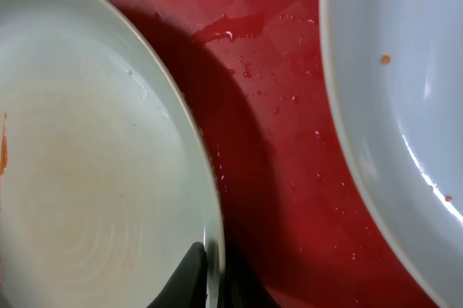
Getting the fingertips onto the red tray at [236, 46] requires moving 0.7 centimetres right, 6.5 centimetres up and 2.5 centimetres forward.
